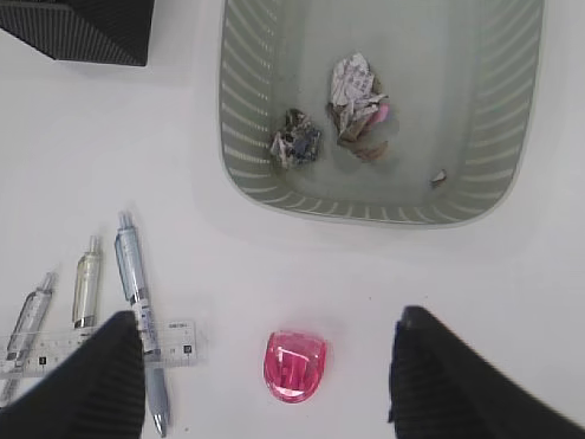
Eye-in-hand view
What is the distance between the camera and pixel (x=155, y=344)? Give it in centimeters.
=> around 38.7 centimeters
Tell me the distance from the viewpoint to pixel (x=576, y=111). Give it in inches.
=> around 14.3 inches
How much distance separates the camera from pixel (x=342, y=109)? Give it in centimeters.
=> around 36.8 centimeters
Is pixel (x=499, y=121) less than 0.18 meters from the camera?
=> no
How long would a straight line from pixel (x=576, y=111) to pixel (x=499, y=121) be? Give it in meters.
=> around 0.071 meters
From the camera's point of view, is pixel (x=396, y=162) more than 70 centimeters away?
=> no
